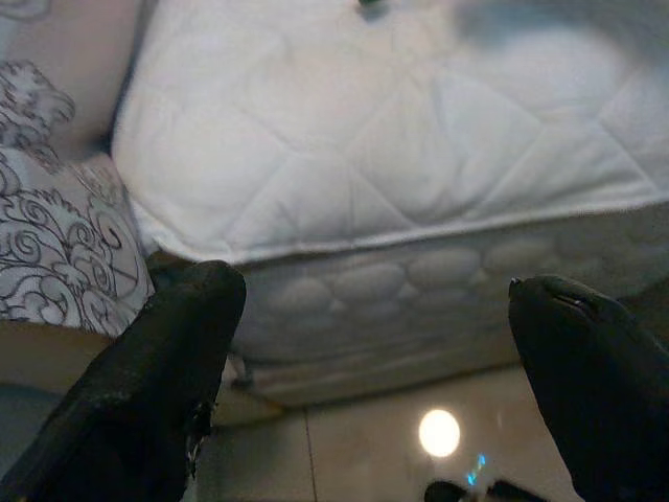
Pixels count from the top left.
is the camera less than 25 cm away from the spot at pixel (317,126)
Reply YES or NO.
NO
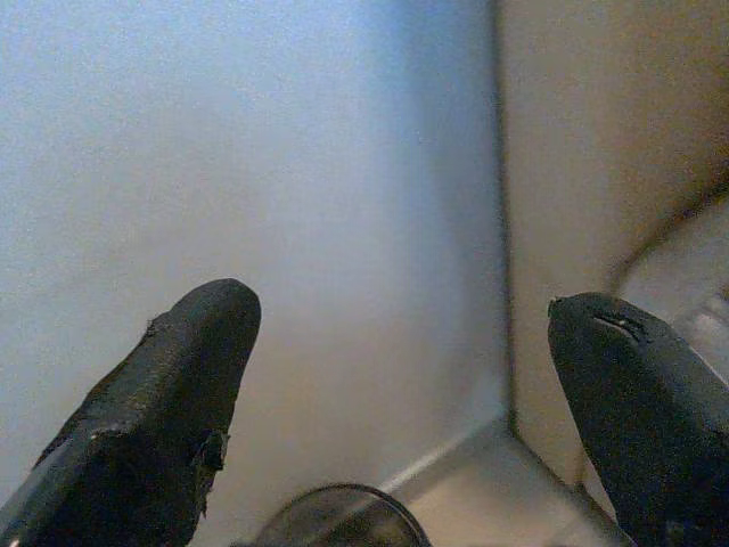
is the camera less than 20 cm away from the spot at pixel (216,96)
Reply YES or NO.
NO
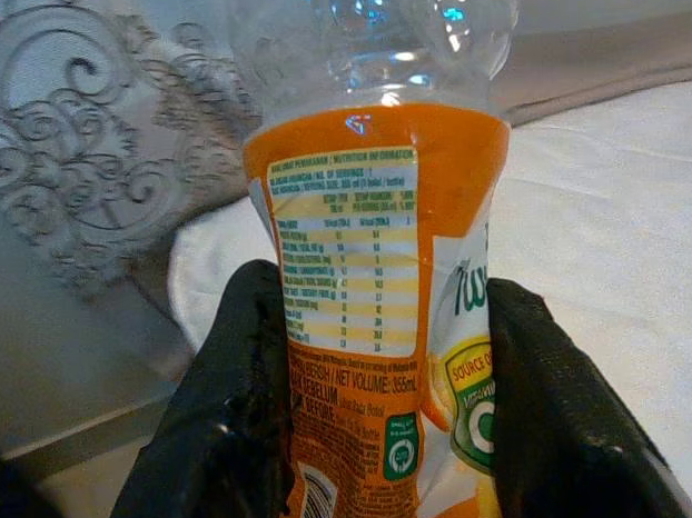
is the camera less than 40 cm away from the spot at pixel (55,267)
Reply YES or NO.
YES
